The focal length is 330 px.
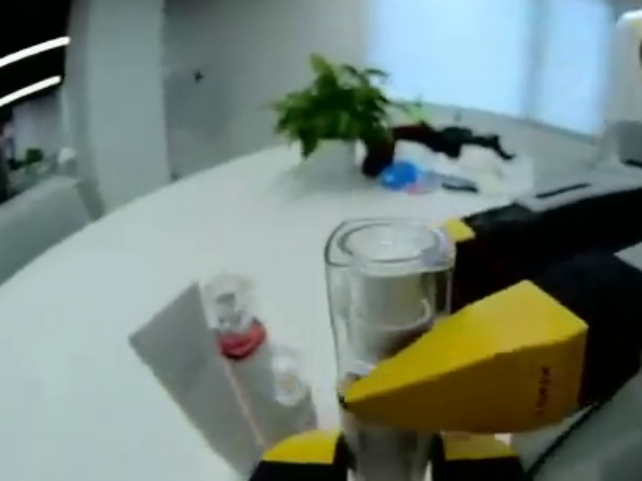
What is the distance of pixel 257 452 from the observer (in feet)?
0.828

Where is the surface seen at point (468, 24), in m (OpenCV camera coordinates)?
(0.850, -1.430, 1.645)

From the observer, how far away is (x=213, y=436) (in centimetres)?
21.2

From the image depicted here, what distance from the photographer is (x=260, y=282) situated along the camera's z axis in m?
0.532

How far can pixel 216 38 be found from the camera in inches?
99.37

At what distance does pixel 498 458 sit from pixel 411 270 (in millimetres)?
62

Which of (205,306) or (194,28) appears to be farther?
(194,28)

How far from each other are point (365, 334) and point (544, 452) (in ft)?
0.987

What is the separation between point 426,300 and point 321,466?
0.185ft

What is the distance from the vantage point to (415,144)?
0.882 metres

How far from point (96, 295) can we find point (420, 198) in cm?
79.5

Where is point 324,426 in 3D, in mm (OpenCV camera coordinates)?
(-1, 182, 292)

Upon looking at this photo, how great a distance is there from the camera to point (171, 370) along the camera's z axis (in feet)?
0.575

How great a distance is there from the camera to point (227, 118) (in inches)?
110.16

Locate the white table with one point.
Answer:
[79,419]

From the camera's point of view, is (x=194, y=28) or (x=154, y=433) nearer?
(x=154, y=433)

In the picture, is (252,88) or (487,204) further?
(252,88)

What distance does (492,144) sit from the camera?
49.87 inches

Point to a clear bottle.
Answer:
(385, 304)
